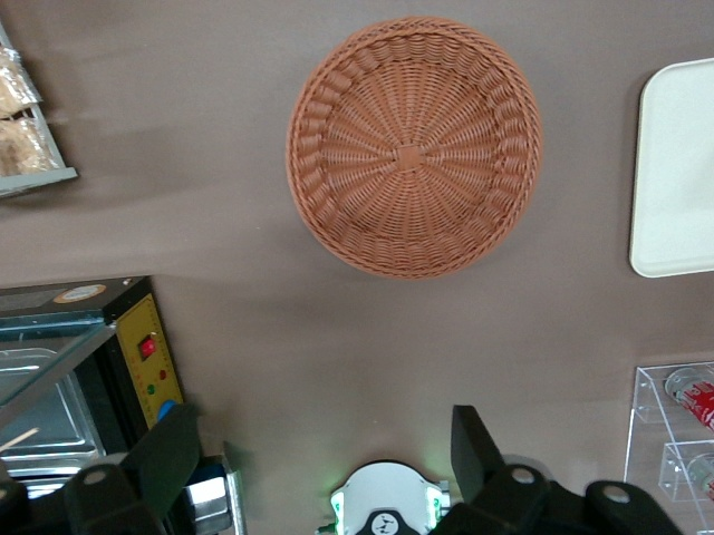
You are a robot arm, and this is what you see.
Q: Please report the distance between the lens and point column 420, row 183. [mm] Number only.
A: 549
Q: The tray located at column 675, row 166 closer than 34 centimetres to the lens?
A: No
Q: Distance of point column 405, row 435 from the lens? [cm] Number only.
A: 70.2
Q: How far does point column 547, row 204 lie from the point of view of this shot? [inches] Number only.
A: 22.3
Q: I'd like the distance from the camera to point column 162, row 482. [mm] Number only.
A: 121
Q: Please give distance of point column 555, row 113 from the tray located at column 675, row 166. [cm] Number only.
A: 17.1
